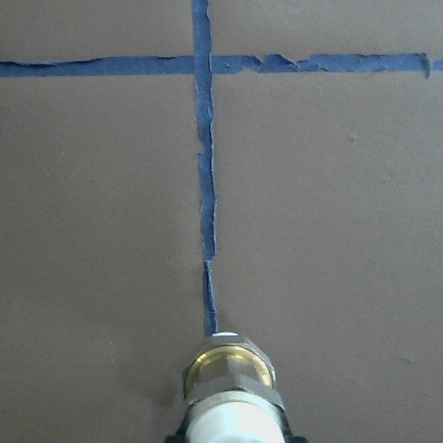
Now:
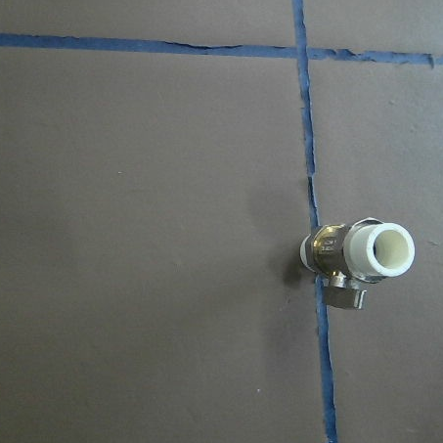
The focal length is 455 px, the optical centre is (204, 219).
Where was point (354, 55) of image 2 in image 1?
[291, 63]
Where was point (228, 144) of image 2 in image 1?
[76, 215]
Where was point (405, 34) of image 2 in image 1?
[382, 23]
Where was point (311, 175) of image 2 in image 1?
[208, 260]
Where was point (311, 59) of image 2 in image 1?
[218, 73]
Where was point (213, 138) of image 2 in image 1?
[53, 207]
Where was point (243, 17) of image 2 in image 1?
[105, 12]
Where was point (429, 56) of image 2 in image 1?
[423, 57]
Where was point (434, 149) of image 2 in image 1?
[421, 210]
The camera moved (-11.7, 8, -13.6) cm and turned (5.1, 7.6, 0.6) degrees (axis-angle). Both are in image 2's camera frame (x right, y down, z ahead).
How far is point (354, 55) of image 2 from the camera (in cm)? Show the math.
Match in image 1: (291, 63)
Lens distortion: small
Without the rotation = (291, 63) rotated by (-5.1, -7.6, -0.6) degrees = (227, 109)
Shift in x = 227 − 354 = -127 px
Pixels from centre = 227 − 204 = 23 px
Depth = (focal length × move right − pixels from centre × move ahead) ÷ shift = (455 × (-11.7) − 23 × (-13.6)) ÷ (-127) = (-5323.5 − (-312.8)) ÷ (-127) = -5010.7 ÷ (-127) = 39.5 cm
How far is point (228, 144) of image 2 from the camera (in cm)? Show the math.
Match in image 1: (76, 215)
Lens distortion: small
Without the rotation = (76, 215) rotated by (-5.1, -7.6, -0.6) degrees = (8, 258)
Shift in x = 8 − 228 = -220 px
Pixels from centre = 8 − 204 = -196 px
Depth = (focal length × move right − pixels from centre × move ahead) ÷ shift = (455 × (-11.7) − (-196) × (-13.6)) ÷ (-220) = (-5323.5 − 2665.6) ÷ (-220) = -7989.1 ÷ (-220) = 36.3 cm
